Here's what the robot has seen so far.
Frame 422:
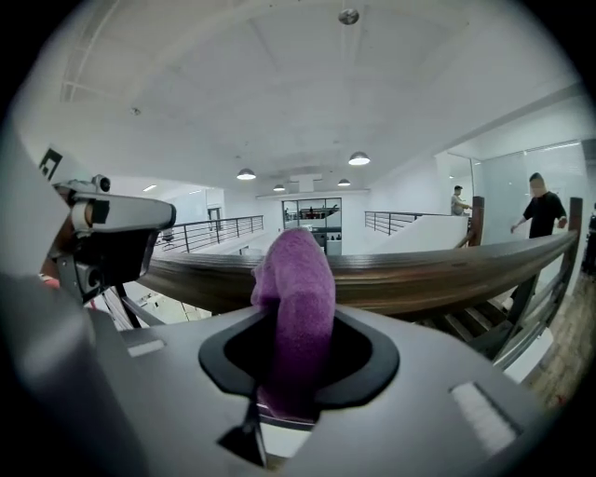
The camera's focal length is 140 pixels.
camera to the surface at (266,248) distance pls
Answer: ~26.7 ft.
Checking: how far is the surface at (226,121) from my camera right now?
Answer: ~8.8 ft.
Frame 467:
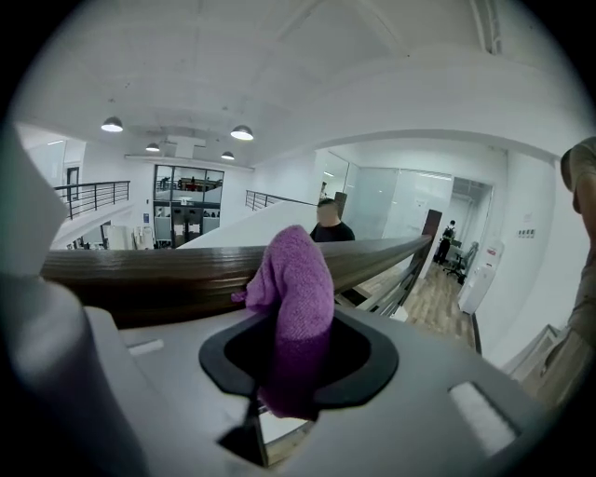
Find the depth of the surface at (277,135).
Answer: ~11.5 ft.
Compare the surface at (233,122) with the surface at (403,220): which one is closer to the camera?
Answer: The surface at (403,220).
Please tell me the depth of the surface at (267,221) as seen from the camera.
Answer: ~5.5 ft.
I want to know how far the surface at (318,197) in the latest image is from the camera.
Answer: ~10.4 ft.
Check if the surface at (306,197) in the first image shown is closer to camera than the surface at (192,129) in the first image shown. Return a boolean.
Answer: False
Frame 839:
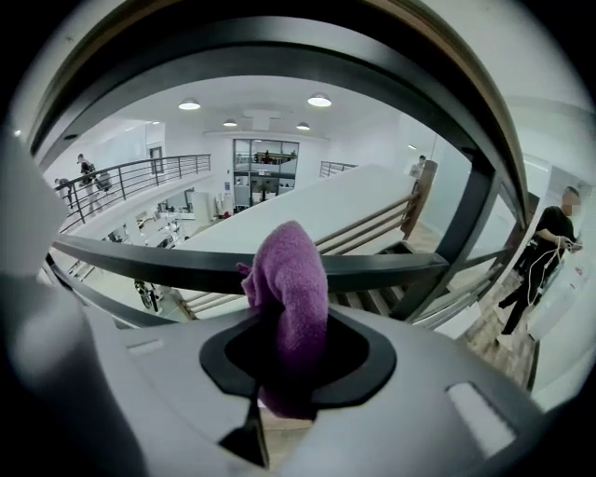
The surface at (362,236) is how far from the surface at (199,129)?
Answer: ~25.0 ft.
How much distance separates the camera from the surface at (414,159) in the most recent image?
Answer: ~8.5 ft.
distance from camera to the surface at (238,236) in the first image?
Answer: ~18.9 ft.
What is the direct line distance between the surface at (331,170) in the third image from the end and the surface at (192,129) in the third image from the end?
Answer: ~18.4 ft.
